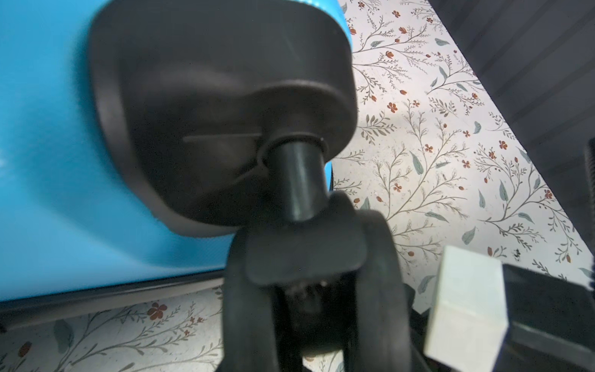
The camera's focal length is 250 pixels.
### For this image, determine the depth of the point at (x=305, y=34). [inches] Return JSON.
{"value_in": 2.5}

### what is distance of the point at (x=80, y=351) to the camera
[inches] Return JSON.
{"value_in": 8.8}

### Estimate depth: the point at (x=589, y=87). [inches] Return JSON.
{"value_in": 13.6}

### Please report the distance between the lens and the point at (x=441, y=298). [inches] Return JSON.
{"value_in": 3.2}

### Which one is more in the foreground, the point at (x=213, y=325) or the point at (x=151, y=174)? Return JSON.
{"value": "point at (x=151, y=174)"}

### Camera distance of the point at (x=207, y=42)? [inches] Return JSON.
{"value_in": 2.3}

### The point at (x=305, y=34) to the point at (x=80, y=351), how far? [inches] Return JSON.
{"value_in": 11.3}

